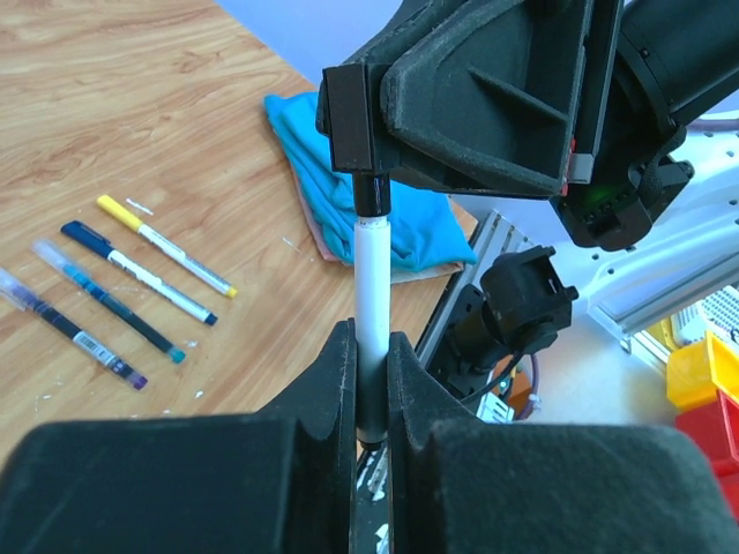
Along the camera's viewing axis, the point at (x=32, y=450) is 0.034 m out.
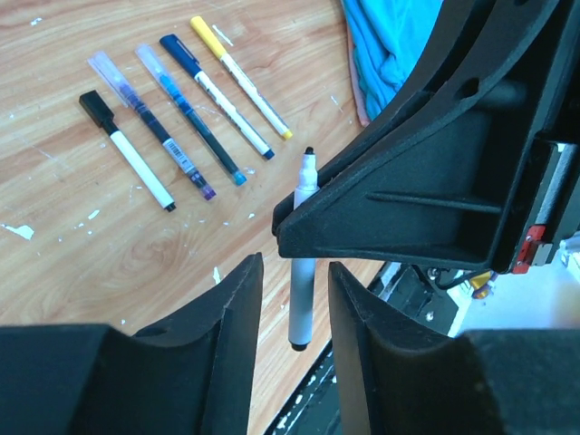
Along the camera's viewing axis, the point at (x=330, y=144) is 0.398 m out.
